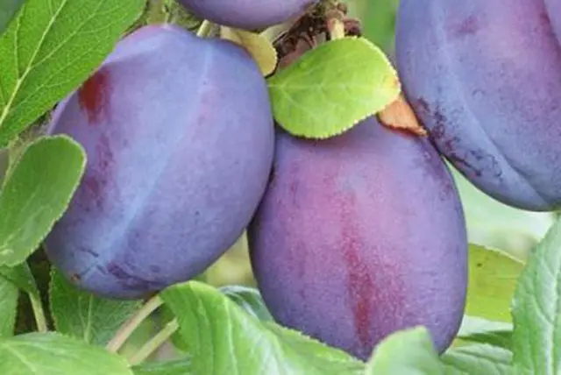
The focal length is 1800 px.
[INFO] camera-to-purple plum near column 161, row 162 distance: 33.4 centimetres
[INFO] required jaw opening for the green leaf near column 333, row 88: 1.7 centimetres
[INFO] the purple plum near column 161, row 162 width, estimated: 4.2 centimetres
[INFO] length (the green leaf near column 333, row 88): 2.4 centimetres
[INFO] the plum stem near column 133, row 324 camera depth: 37.8 centimetres
